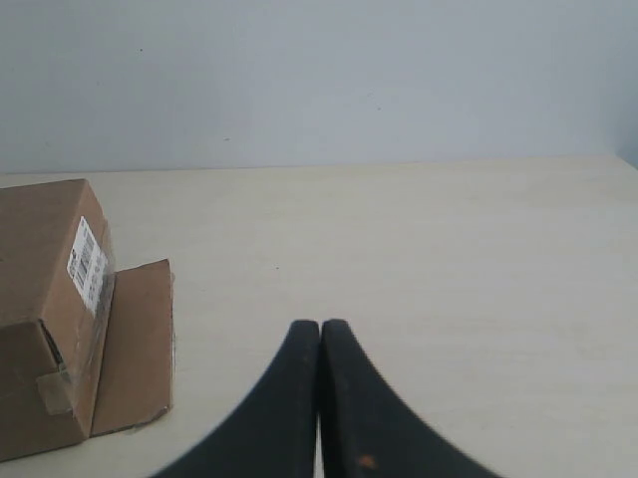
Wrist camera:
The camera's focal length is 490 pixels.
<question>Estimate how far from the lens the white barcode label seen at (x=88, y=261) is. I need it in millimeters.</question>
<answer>About 370 millimeters.</answer>
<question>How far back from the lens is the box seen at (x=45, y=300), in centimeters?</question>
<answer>Its depth is about 29 centimeters.</answer>
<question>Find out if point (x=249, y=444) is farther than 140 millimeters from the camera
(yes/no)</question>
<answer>No</answer>
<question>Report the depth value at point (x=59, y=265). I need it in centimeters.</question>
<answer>About 32 centimeters from the camera.</answer>
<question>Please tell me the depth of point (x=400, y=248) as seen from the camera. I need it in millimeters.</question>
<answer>518 millimeters from the camera.</answer>
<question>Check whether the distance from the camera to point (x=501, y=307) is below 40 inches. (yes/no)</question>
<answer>Yes</answer>
